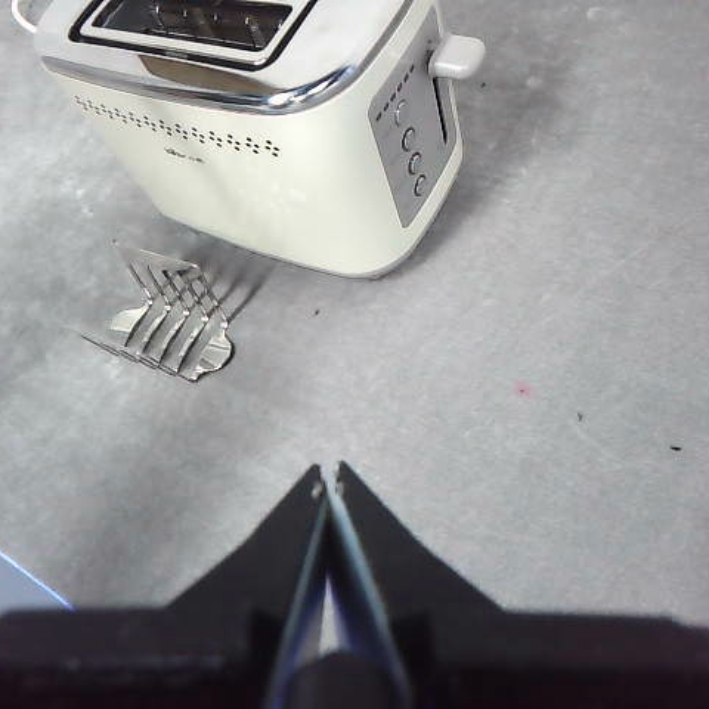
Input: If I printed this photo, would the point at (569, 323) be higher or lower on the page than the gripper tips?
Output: Higher.
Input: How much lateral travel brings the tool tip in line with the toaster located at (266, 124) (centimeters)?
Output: Left: 3.4 cm.
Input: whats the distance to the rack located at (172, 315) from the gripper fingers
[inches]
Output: ~16.8 in.
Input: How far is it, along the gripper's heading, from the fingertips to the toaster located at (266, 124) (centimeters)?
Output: ~26.9 cm.
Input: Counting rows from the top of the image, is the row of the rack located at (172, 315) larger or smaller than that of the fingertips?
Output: Smaller.
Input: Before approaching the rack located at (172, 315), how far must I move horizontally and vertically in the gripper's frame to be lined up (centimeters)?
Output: Left: 12.4 cm, down: 9.1 cm.
